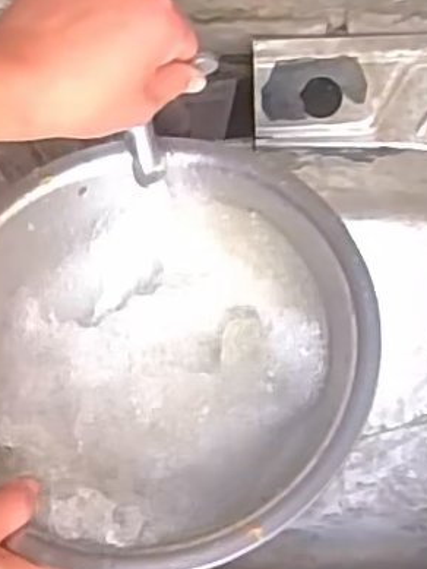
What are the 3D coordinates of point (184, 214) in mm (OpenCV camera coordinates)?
(-19, -47, 573)

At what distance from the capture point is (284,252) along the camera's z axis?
1.805 feet

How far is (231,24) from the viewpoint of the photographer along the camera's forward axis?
630mm

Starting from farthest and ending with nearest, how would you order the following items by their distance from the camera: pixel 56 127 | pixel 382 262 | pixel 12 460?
pixel 382 262
pixel 12 460
pixel 56 127

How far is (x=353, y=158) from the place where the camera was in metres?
0.641

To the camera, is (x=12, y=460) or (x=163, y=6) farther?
(x=12, y=460)

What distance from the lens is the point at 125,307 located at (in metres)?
0.580

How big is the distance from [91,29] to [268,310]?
22.6 cm

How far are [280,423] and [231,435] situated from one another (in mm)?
31

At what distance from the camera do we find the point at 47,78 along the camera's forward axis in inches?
15.22

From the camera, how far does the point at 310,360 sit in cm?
53.7

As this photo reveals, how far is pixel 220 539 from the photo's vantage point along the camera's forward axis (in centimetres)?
43.6

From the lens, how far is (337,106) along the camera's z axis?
621mm

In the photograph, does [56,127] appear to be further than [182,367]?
No

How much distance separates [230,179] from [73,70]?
0.592ft

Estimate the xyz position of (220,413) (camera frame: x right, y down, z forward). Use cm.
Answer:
(0.4, 8.0, 54.1)

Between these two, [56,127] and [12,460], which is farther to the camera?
[12,460]

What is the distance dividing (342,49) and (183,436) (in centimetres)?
30.2

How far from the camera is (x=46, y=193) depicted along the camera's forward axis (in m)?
0.551

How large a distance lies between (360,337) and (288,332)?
0.218 ft

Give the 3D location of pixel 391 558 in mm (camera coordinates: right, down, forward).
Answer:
(140, 214, 684)

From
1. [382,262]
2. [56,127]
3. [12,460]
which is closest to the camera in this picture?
[56,127]

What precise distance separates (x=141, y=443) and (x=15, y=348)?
0.104 metres
